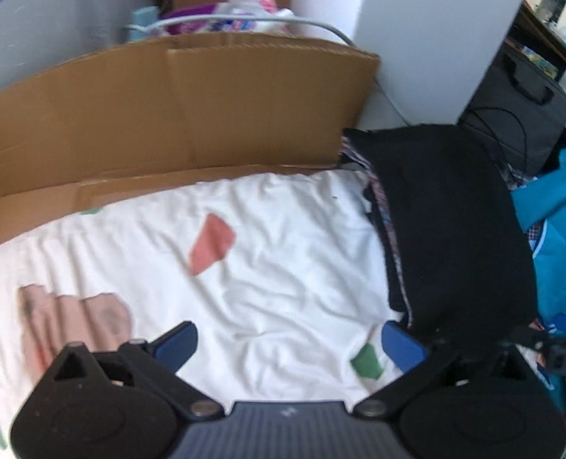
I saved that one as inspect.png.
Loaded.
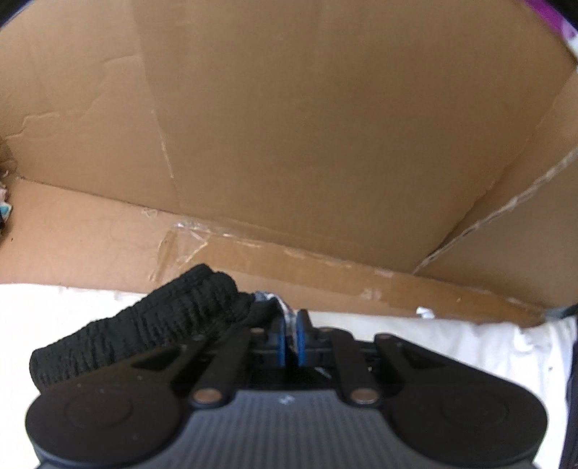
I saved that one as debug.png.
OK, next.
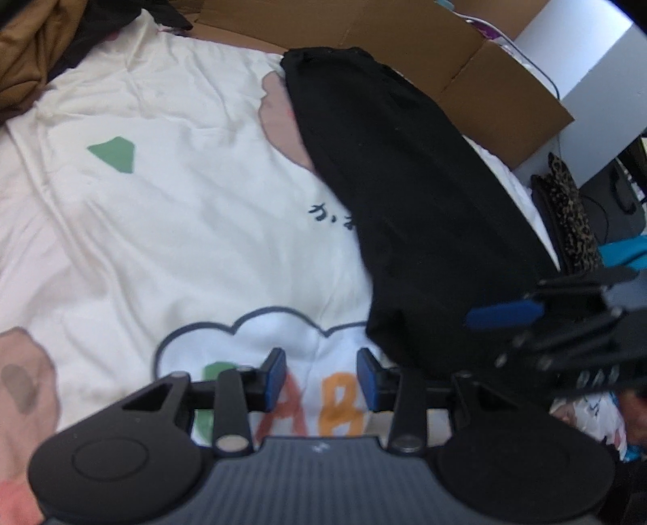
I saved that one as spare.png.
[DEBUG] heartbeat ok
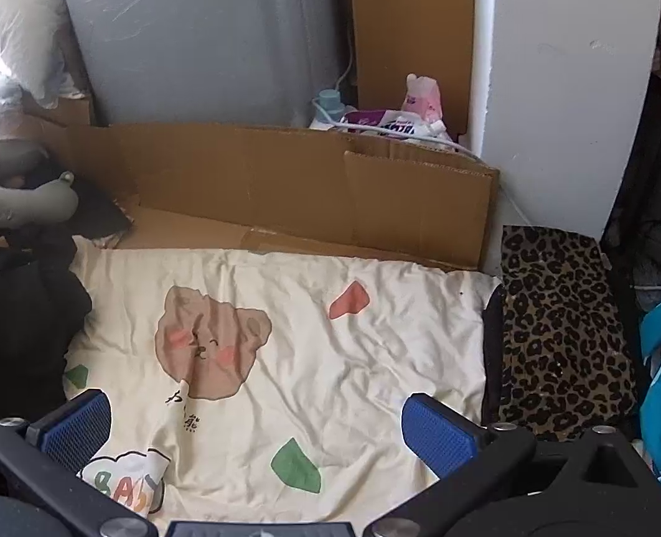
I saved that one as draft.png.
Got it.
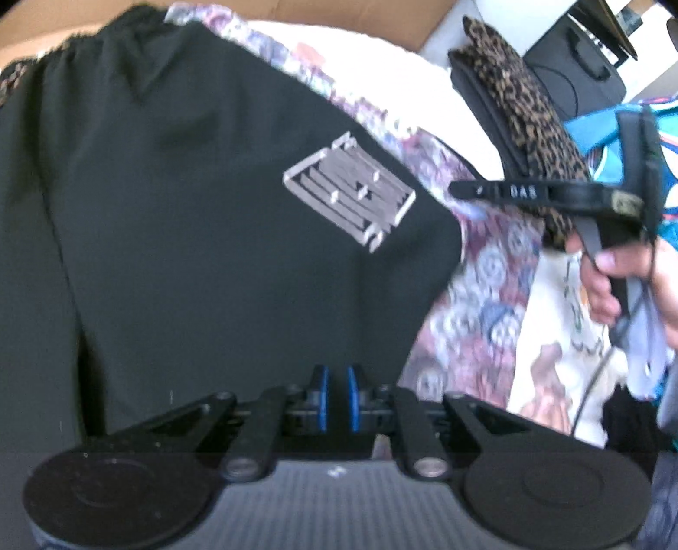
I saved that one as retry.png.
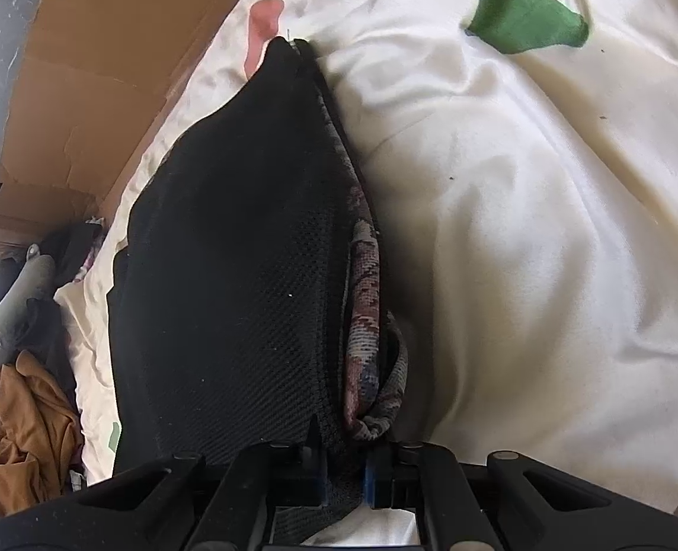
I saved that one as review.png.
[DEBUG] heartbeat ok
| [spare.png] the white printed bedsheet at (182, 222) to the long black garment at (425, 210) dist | 20.8 cm |
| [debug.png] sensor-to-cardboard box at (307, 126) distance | 12.4 cm |
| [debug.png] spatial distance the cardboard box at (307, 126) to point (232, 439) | 13.1 cm |
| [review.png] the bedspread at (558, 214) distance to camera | 12.7 cm |
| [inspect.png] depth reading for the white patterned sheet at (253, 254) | 34.6 cm |
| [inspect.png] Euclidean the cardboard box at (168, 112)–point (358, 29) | 27.8 cm |
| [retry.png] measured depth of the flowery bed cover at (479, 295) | 22.0 cm |
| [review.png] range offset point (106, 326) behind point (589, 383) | 39.3 cm |
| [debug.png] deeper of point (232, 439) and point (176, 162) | Point (176, 162) |
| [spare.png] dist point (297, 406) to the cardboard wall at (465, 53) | 57.1 cm |
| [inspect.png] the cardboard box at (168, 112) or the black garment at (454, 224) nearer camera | The black garment |
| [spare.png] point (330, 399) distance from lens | 16.5 cm |
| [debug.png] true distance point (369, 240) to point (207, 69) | 15.9 cm |
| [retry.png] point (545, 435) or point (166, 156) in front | Point (545, 435) |
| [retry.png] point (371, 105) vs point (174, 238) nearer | Point (174, 238) |
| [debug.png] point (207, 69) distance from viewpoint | 10.3 cm |
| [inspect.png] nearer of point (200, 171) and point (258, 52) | Point (258, 52) |
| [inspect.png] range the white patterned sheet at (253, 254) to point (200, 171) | 17.8 cm |
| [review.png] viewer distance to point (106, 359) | 49.0 cm |
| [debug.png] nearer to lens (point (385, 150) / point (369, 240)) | Point (385, 150) |
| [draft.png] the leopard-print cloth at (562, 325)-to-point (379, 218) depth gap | 20.0 cm |
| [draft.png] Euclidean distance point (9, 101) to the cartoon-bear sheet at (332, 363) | 85.0 cm |
